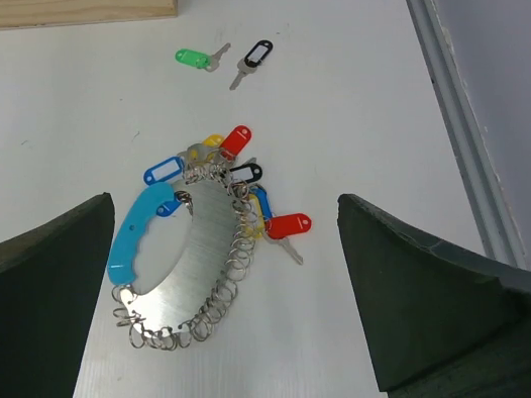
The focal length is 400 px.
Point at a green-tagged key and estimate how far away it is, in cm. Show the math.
Position in the image: (193, 59)
Opposite edges: (177, 53), (209, 63)
Span in pixels = √((209 − 177)² + (63 − 53)²) = 34 px
True span ≈ 4.6 cm
Distance from the camera = focal length × true span ÷ span in pixels = 400 × 4.6 ÷ 34 = 54.1 cm
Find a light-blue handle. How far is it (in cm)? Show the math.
Position in the image: (160, 193)
Opposite edges: (113, 283), (161, 182)
Span in pixels = √((161 − 113)² + (283 − 182)²) = 112 px
True span ≈ 11.4 cm
Distance from the camera = focal length × true span ÷ span in pixels = 400 × 11.4 ÷ 112 = 40.7 cm
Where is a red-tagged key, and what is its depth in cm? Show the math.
Position in the image: (281, 226)
Opposite edges: (267, 229), (311, 222)
Span in pixels = √((311 − 267)² + (229 − 222)²) = 45 px
True span ≈ 4.7 cm
Distance from the camera = focal length × true span ÷ span in pixels = 400 × 4.7 ÷ 45 = 41.8 cm
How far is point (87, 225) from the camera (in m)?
0.121
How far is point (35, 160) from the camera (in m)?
0.464
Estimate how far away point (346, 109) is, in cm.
47.3
